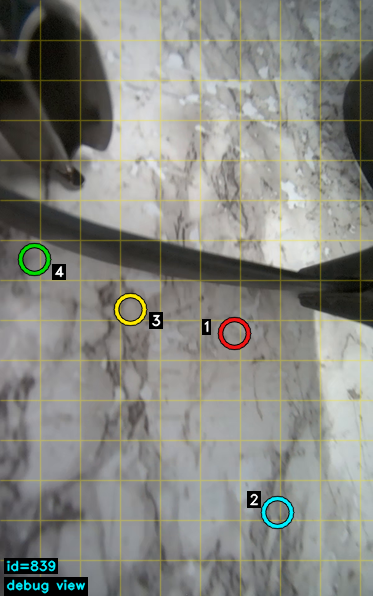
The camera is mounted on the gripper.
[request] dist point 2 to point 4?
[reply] 12.8 centimeters
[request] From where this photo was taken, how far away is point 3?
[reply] 7.9 centimeters
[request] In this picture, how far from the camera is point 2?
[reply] 8.2 centimeters
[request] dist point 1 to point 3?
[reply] 4.1 centimeters
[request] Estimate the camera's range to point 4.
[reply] 7.2 centimeters
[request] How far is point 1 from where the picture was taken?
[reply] 8.9 centimeters
